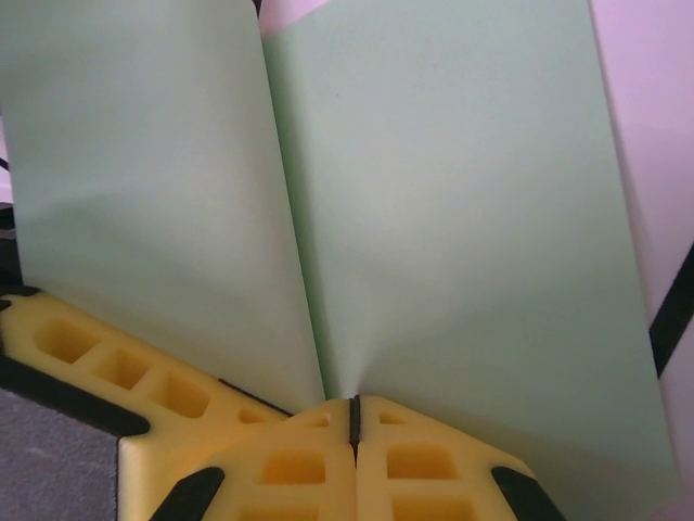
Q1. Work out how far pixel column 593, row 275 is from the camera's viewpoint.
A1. 67 mm

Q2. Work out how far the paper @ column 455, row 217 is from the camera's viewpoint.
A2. 78 mm

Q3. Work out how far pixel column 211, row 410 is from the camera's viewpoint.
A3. 82 mm

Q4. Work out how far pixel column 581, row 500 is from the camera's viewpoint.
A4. 72 mm

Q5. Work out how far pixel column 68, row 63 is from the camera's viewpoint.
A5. 85 mm

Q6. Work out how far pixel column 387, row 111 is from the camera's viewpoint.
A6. 84 mm

